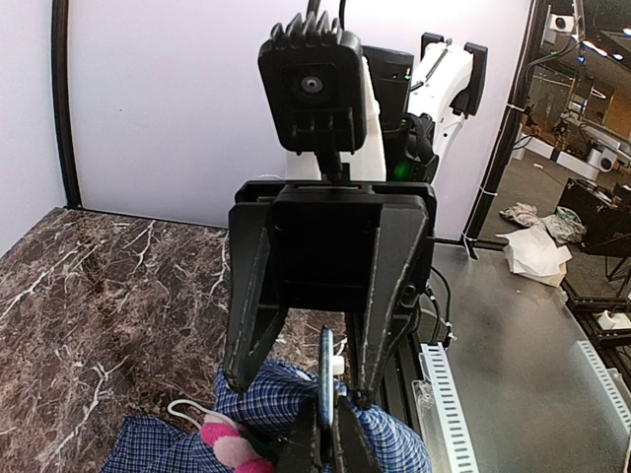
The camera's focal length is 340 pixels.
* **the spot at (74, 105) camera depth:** 62.4 centimeters.
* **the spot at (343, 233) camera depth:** 15.6 centimeters.
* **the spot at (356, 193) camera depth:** 15.6 centimeters.
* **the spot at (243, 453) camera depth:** 10.9 centimeters.
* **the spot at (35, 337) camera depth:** 37.9 centimeters.
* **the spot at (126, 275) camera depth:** 53.7 centimeters.
